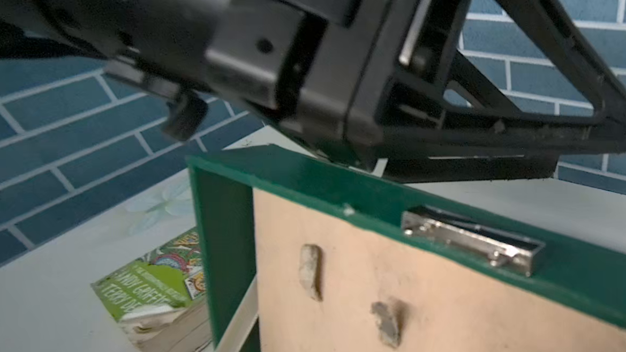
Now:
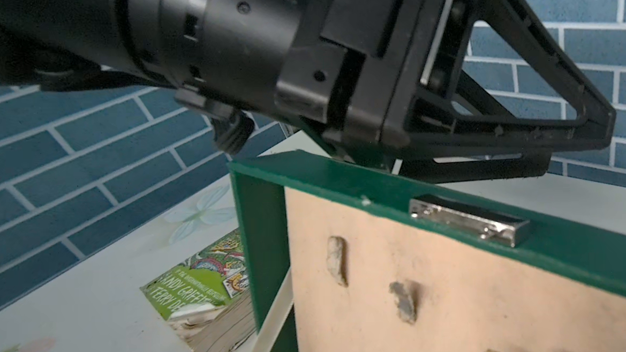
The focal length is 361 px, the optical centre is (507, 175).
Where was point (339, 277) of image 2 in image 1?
[313, 290]
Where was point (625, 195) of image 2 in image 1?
[617, 202]
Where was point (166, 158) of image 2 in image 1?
[130, 142]
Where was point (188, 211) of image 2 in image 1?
[152, 201]
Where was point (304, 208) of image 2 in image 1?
[275, 211]
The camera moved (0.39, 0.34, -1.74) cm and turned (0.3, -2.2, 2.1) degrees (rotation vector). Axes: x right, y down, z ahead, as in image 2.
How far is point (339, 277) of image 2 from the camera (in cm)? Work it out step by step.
In image 1: (313, 290)
Lens distortion: small, but non-square pixels can throw off triangulation
Depth ≈ 15.3 cm
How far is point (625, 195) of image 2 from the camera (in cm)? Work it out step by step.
In image 1: (617, 202)
Lens distortion: small
Without the rotation = (617, 202) rotated by (-0.3, 2.2, -2.1) degrees = (633, 200)
Parallax in x = 633 - 625 = 8 px, too small to triangulate
Depth ≈ 43.3 cm
